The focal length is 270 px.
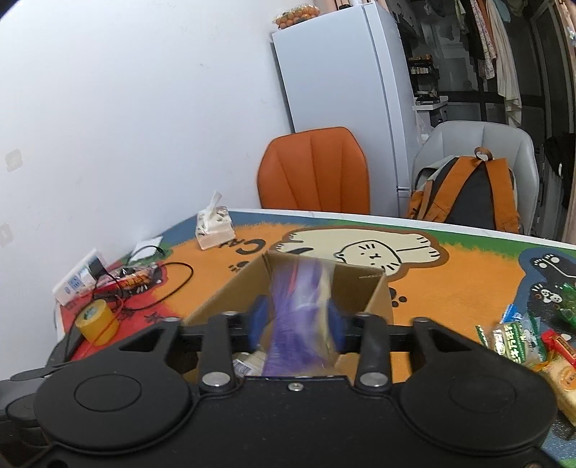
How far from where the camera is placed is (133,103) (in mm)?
669

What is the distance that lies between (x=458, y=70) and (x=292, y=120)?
249.6 centimetres

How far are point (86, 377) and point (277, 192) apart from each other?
1129mm

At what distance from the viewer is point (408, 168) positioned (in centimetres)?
104.8

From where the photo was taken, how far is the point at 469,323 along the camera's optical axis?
10.51 inches

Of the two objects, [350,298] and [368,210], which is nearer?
[350,298]

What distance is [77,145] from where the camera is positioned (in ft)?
1.82

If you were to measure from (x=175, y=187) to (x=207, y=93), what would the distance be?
38.3cm

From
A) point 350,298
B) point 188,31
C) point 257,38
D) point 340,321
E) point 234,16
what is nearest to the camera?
point 340,321

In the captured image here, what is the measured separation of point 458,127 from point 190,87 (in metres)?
0.97

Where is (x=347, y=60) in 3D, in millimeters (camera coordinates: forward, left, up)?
(931, -218, 738)

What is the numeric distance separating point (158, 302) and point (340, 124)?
101.2 centimetres

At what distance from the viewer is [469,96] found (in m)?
2.23

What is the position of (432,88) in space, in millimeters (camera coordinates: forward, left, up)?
(2373, -1520, 1651)

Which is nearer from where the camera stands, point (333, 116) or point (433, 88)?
point (333, 116)

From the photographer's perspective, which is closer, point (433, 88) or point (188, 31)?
point (188, 31)

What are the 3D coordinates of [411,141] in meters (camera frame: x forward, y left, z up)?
(1.102, -0.536, 0.442)

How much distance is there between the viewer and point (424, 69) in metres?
2.28

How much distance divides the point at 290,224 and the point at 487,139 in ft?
2.34

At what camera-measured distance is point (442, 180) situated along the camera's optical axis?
0.72 m

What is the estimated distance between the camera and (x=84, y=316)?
365 mm

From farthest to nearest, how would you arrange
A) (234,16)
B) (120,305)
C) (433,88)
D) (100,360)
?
(433,88)
(234,16)
(120,305)
(100,360)

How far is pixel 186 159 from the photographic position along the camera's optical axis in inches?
34.33
